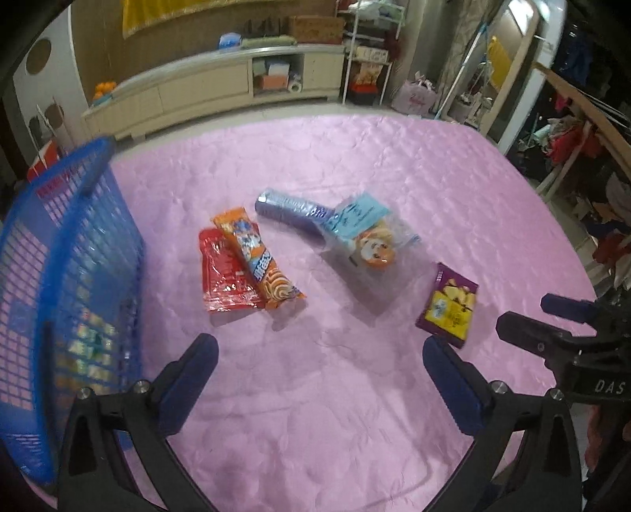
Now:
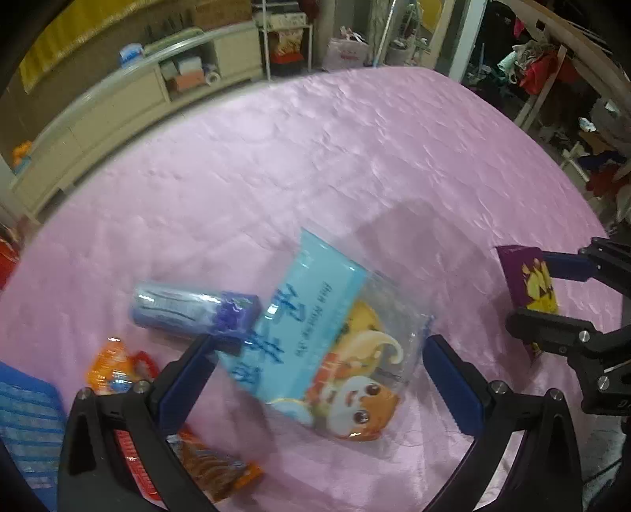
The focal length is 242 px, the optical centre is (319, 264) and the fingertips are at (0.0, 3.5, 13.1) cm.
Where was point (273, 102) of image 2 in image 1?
[353, 127]
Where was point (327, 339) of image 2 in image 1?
[367, 224]
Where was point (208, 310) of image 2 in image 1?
[308, 207]
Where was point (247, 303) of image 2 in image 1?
[329, 209]
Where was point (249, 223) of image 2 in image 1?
[329, 185]
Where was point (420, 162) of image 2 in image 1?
[436, 184]
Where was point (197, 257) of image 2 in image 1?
[300, 191]
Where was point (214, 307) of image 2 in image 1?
[311, 206]
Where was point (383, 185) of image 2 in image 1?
[410, 189]
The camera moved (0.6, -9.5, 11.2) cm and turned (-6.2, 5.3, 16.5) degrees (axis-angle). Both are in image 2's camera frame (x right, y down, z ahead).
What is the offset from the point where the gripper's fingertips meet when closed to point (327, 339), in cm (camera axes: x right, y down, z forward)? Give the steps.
Match in image 1: (367, 224)
Lens distortion: small
Without the rotation = (367, 224) rotated by (6.2, -5.3, -16.5) degrees = (328, 188)
Disparity in y = 188 - 339 = -151 px
Pixels from centre = 188 - 264 = -76 px
Depth = (focal length × move down - pixels from centre × move ahead) / disparity = (242 × (-9.5) - (-76) × 11.2) / (-151) = (-2299 - (-851.2)) / (-151) = -1447.8 / (-151) = 9.6 cm
Right of the camera = (x - centre x) × depth / focal length = (327 - 319) × 9.6 / 242 = 0.3 cm
Down from the camera = (y - centre y) × depth / focal length = (339 - 264) × 9.6 / 242 = 3.0 cm
Offset = (right, down, depth) - fingertips = (0.3, 3.0, 9.6) - (0.0, 3.5, 13.1) = (0.3, -0.5, -3.5) cm
Is that point where the fingertips would close? maybe
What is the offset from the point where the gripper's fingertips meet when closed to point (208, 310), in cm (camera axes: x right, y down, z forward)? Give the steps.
Match in image 1: (308, 207)
Lens distortion: small
Without the rotation = (308, 207) rotated by (6.2, -5.3, -16.5) degrees = (265, 187)
Disparity in y = 187 - 310 = -123 px
Pixels from centre = 187 - 264 = -77 px
Depth = (focal length × move down - pixels from centre × move ahead) / disparity = (242 × (-9.5) - (-77) × 11.2) / (-123) = (-2299 - (-862.4)) / (-123) = -1436.6 / (-123) = 11.7 cm
Right of the camera ≈ -5.8 cm
Down from the camera ≈ 2.4 cm
Offset = (right, down, depth) - fingertips = (-5.8, 2.4, 11.7) - (0.0, 3.5, 13.1) = (-5.8, -1.1, -1.4) cm
Is that point where the fingertips would close? no
